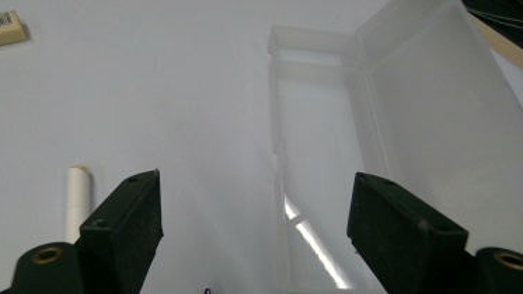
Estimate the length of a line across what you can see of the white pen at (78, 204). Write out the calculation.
Actual size ≈ 1.3 cm
Endpoints: (66, 204), (89, 204)
Size in pixels = 89 - 66 = 23 px
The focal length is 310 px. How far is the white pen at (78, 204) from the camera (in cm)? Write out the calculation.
Depth = focal length · actual size / size in pixels = 310 · 1.3 / 23 = 17.5 cm
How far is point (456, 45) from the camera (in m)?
0.19
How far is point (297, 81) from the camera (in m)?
0.26
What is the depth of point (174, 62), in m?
0.25
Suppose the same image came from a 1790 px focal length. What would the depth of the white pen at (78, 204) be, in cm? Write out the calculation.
Depth = focal length · actual size / size in pixels = 1790 · 1.3 / 23 = 101.2 cm
